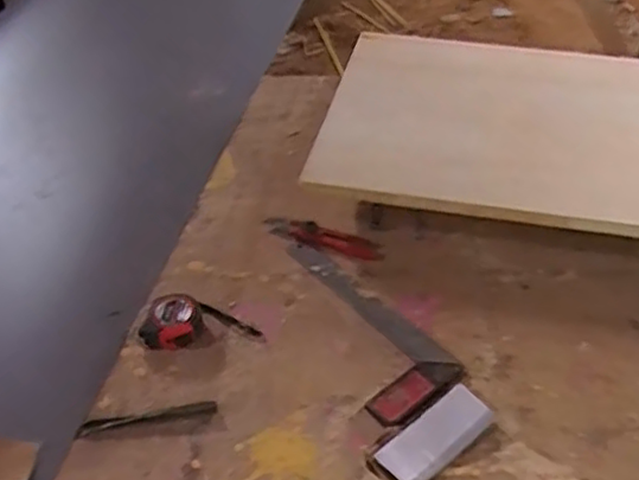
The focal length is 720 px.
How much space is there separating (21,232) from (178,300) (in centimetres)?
37.7

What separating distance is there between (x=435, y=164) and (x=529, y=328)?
0.842ft

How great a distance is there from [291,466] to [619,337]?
0.451 metres

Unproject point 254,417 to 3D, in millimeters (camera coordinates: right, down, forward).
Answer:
(-73, 199, 811)

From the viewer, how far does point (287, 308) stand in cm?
94.0

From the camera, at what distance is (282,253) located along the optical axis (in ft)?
3.322

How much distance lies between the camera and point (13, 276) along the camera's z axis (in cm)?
114.1

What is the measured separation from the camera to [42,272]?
1173 mm

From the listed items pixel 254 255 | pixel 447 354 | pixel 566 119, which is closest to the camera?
pixel 447 354

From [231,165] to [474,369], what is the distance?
0.505 m

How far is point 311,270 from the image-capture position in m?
0.991

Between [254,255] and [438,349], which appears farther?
[254,255]

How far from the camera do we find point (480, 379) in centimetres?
85.1

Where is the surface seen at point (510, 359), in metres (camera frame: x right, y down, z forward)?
(0.232, 0.145, 0.876)

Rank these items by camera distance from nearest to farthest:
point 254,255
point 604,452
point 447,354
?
point 604,452
point 447,354
point 254,255

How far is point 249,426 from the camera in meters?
0.805

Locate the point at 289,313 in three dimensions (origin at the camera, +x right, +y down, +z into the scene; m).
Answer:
(-0.038, 0.095, 0.933)

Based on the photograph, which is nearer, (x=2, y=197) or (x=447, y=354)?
(x=447, y=354)

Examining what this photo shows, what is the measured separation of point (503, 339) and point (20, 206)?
0.715 metres

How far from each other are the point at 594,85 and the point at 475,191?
1.527ft

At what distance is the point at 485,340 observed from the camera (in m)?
0.897

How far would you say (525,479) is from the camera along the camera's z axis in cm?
75.8

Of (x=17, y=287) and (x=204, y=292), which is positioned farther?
(x=17, y=287)
